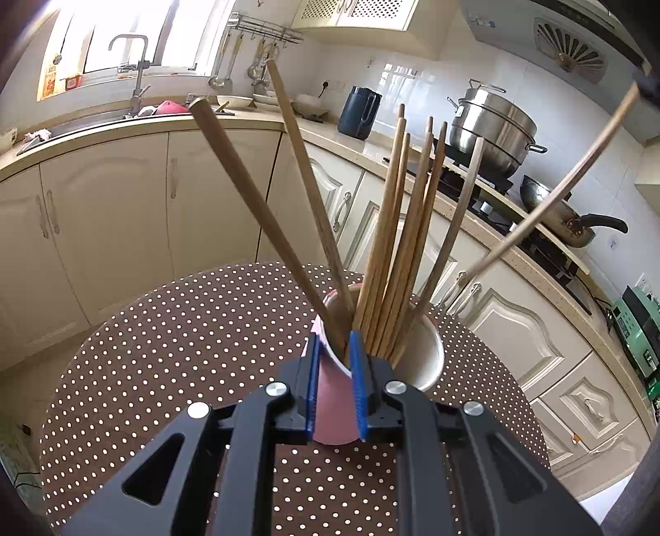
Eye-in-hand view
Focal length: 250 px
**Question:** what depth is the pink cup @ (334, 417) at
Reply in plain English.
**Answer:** 14.1 centimeters.

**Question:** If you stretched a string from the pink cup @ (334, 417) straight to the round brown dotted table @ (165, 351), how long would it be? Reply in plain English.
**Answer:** It's about 16.4 centimeters.

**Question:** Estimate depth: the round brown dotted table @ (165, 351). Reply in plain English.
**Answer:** Close to 19.0 centimeters.

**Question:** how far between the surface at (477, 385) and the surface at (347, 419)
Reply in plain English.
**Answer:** Around 22.9 centimeters, point to point.

